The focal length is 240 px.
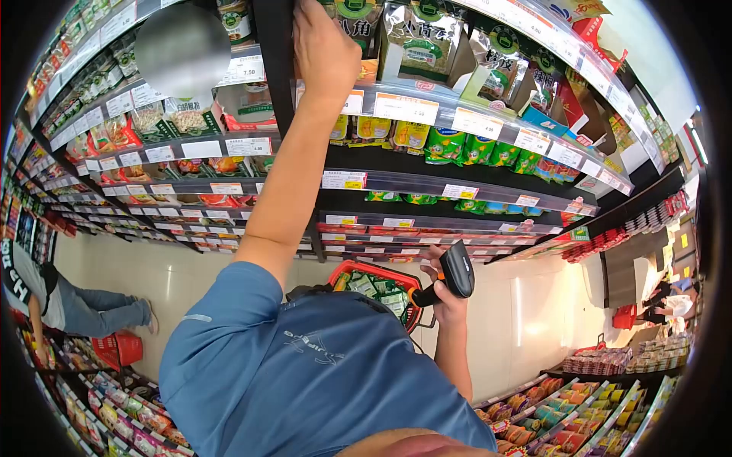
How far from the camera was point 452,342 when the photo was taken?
1.226ft

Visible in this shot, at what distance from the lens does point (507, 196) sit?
0.737 metres

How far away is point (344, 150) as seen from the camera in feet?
1.784

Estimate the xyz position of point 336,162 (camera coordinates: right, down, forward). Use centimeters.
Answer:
(-5.1, -14.4, 55.9)

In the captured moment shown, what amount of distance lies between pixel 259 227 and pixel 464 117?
347 mm

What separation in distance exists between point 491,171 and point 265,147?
0.606m

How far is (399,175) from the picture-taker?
52.2cm

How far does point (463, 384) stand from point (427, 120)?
1.639 ft

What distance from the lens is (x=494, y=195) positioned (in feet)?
2.387

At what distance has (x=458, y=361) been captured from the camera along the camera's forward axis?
36.9cm

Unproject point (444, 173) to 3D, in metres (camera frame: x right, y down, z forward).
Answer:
(0.246, -0.137, 0.623)

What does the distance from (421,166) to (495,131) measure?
0.873 feet

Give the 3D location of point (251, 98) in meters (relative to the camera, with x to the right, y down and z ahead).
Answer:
(-0.209, -0.243, 0.380)

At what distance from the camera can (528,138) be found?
32.4cm

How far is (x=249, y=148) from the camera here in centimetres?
39.4

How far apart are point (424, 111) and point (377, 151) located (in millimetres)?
250

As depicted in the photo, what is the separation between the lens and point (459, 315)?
0.367m

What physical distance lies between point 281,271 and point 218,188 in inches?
14.78
